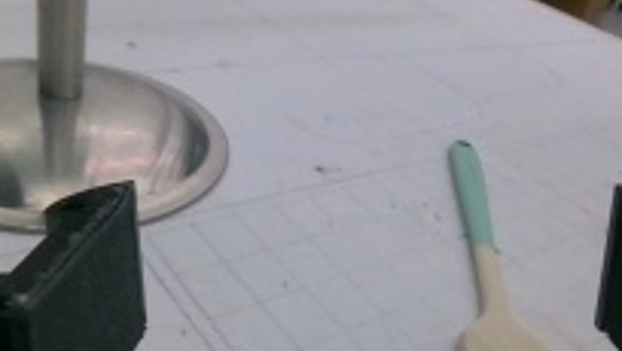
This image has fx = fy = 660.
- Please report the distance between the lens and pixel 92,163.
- Around 27cm
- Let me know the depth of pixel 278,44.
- Around 45cm
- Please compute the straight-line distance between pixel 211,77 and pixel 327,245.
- Around 16cm
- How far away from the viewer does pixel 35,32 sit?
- Around 38cm
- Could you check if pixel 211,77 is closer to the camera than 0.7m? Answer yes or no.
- Yes
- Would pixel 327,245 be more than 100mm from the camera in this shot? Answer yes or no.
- Yes
